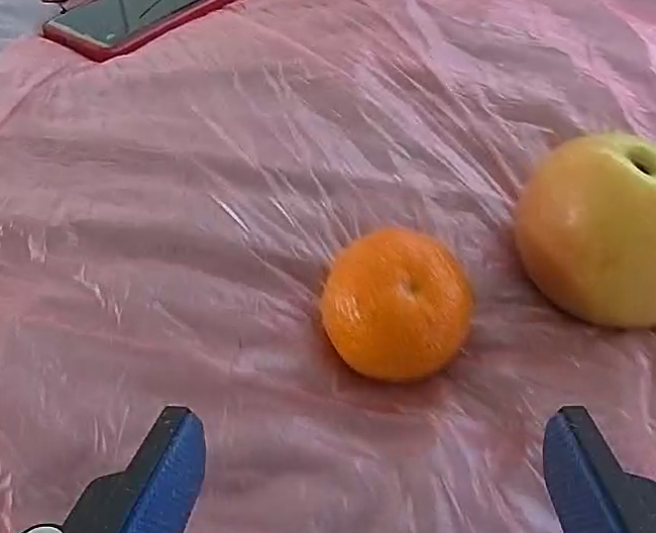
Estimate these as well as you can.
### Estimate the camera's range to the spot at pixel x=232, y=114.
23.6 cm.

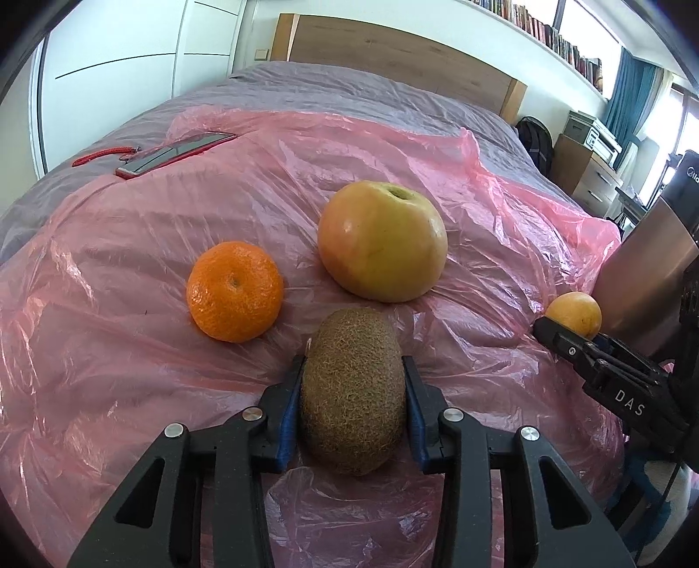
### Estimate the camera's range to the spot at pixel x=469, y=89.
111.2 cm.

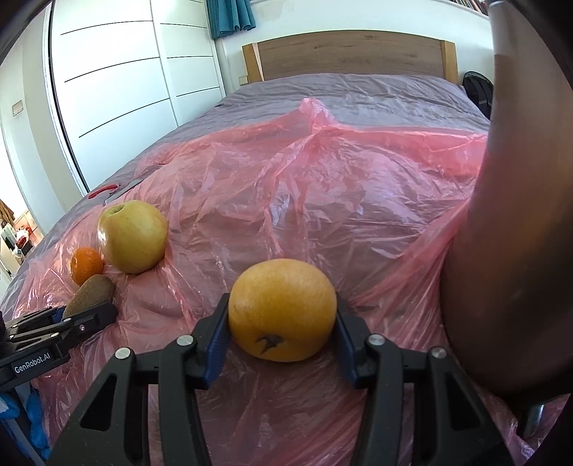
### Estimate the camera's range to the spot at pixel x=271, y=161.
19.4 cm.

